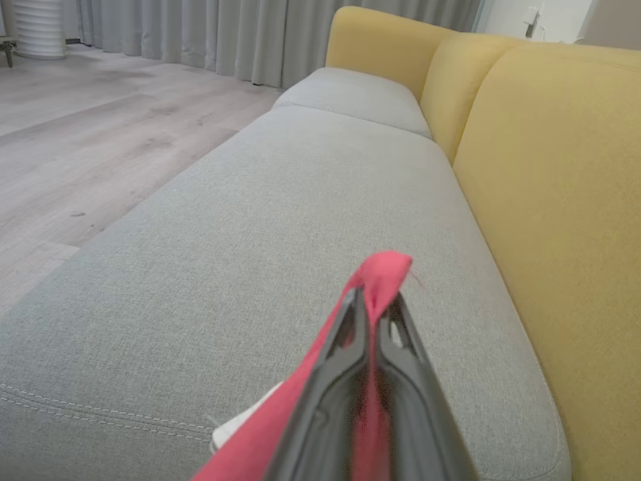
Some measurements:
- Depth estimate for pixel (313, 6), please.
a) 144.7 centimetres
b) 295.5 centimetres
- b) 295.5 centimetres
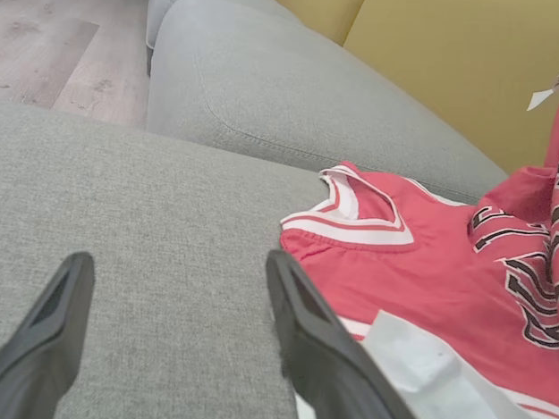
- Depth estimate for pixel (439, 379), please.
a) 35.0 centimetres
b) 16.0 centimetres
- b) 16.0 centimetres
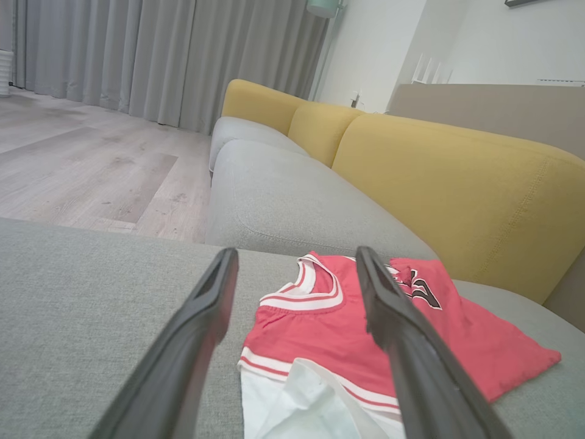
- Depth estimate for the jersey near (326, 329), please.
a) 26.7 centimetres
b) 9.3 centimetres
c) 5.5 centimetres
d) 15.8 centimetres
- a) 26.7 centimetres
